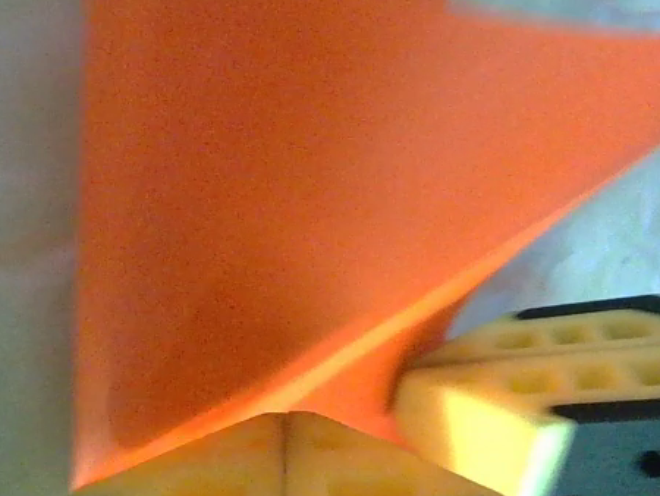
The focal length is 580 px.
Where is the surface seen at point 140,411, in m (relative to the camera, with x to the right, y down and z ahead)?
(-0.029, 0.025, 0.086)

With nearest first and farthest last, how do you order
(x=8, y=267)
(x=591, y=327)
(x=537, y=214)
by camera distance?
(x=8, y=267)
(x=591, y=327)
(x=537, y=214)

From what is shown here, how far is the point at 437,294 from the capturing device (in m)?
0.141

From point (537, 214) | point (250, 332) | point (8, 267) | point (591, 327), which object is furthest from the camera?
point (537, 214)

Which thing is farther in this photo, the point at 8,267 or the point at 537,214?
the point at 537,214

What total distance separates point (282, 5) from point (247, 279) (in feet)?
0.144

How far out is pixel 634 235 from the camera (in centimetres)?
26.8

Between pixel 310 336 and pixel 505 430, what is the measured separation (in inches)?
1.65

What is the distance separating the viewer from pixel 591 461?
11.0cm

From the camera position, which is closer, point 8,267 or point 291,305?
point 8,267

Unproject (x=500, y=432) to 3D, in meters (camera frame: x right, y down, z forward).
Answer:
(0.033, 0.036, 0.116)

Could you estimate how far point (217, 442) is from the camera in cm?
7.9

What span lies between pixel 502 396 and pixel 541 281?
0.284 ft

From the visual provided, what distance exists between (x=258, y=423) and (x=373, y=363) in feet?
0.155

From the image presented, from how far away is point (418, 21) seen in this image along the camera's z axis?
0.113 meters

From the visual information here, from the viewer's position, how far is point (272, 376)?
0.347 feet

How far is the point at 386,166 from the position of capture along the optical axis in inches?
4.48

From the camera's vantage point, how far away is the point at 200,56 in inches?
3.08

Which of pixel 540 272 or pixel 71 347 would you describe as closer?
pixel 71 347

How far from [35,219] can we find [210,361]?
39mm

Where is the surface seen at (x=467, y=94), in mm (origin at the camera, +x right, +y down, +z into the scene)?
(30, -34, 129)

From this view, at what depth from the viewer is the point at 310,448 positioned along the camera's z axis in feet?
0.257
